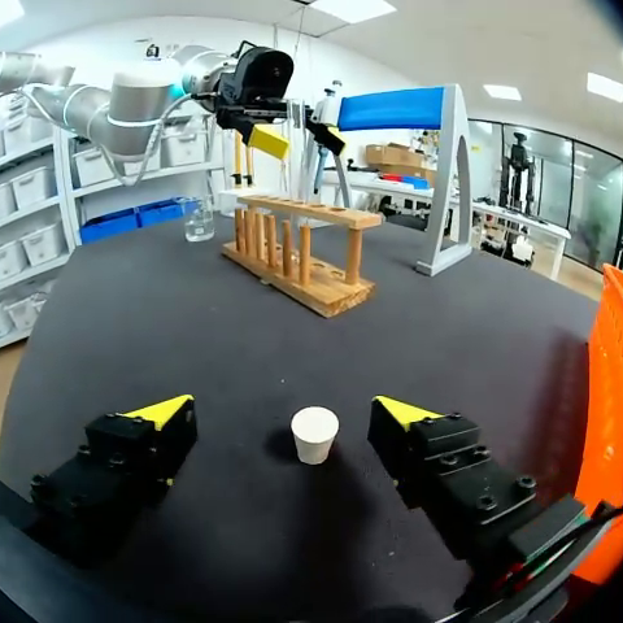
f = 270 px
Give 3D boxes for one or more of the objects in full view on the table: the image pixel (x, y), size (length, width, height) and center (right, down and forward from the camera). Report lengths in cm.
1. white rubber stopper: [314, 428], [1.9, 1.9, 2.5], [0.2, 6.1, 12.3] cm

